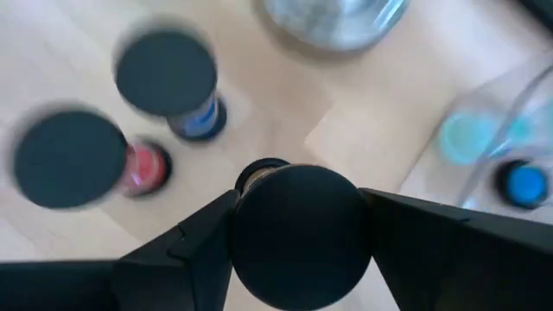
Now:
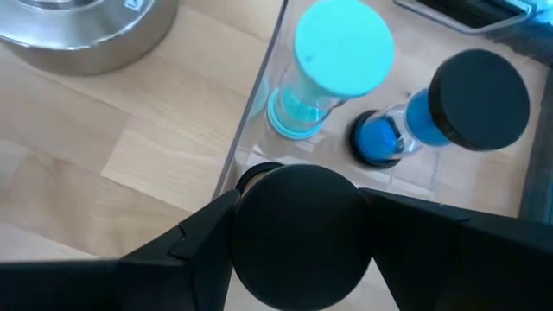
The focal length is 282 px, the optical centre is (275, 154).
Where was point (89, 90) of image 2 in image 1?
[309, 74]
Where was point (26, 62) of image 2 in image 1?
[275, 39]
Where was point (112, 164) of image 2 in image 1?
[310, 136]
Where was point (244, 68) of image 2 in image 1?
[425, 93]
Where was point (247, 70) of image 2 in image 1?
[428, 95]
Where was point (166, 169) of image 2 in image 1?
[348, 154]
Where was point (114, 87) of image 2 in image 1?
[327, 78]
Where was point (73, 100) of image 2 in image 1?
[296, 78]
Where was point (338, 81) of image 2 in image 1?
out of view
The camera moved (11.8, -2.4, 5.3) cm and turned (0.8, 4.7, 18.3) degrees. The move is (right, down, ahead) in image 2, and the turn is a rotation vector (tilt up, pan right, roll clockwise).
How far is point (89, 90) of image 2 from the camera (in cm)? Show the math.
In image 1: (309, 74)
Lens distortion: small
Without the rotation = (309, 74) rotated by (-0.8, -4.7, -18.3) degrees = (260, 75)
Parallax in x = 260 - 89 = 171 px
Pixels from centre = 260 - 275 = -15 px
Depth = (focal length × move right - pixels from centre × move ahead) / parallax = (282 × 11.8 - (-15) × 5.3) / 171 = (3327.6 - (-79.5)) / 171 = 3407.1 / 171 = 19.9 cm
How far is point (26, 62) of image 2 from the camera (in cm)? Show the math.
In image 1: (275, 39)
Lens distortion: small
Without the rotation = (275, 39) rotated by (-0.8, -4.7, -18.3) degrees = (217, 52)
Parallax in x = 217 - 26 = 191 px
Pixels from centre = 217 - 275 = -58 px
Depth = (focal length × move right - pixels from centre × move ahead) / parallax = (282 × 11.8 - (-58) × 5.3) / 191 = (3327.6 - (-307.4)) / 191 = 3635 / 191 = 19.0 cm
